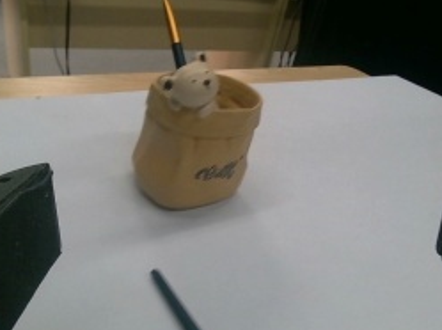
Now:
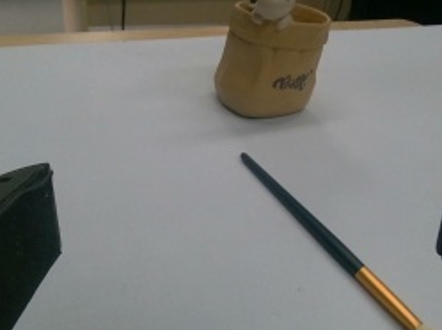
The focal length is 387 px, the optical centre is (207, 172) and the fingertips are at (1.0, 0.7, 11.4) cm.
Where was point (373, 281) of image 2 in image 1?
out of view
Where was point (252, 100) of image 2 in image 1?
[173, 191]
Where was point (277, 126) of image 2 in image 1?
[202, 220]
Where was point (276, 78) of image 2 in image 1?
[198, 170]
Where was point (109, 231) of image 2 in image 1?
out of view
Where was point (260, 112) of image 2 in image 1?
[182, 204]
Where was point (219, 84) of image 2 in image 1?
[137, 167]
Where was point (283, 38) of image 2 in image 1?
[205, 126]
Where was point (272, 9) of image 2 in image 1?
[191, 97]
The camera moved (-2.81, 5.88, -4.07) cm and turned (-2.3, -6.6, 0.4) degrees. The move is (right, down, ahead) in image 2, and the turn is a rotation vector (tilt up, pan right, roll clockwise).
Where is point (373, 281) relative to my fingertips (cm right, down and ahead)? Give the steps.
Match in image 1: out of view, so can't triangulate
Depth by eye ≈ 18.2 cm
Right of the camera = (x - centre x) * depth / focal length = (373 - 207) * 18.2 / 387 = 7.8 cm
Down from the camera = (y - centre y) * depth / focal length = (281 - 172) * 18.2 / 387 = 5.1 cm
From the fingertips = (right, down, depth) - fingertips = (7.8, 5.1, 18.2) - (1.0, 0.7, 11.4) = (6.8, 4.4, 6.8) cm
Is that point where the fingertips would close? no
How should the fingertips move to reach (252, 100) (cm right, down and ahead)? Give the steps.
Match in image 1: (173, 191)
Lens distortion: small
Without the rotation = (173, 191) rotated by (2.3, 6.6, -0.4) degrees = (218, 175)
Shift in y = 175 - 100 = 75 px
Pixels from centre = 175 - 172 = 3 px
Depth = (focal length * move down - pixels from centre * move ahead) / shift = (387 * 5.88 - 3 * (-4.07)) / 75 = (2275.56 - (-12.21)) / 75 = 2287.77 / 75 = 30.5 cm
Right of the camera = (x - centre x) * depth / focal length = (252 - 207) * 30.5 / 387 = 3.5 cm
Down from the camera = (y - centre y) * depth / focal length = (100 - 172) * 30.5 / 387 = -5.7 cm
From the fingertips = (right, down, depth) - fingertips = (3.5, -5.7, 30.5) - (1.0, 0.7, 11.4) = (2.5, -6.4, 19.1) cm
Is that point where the fingertips would close? no
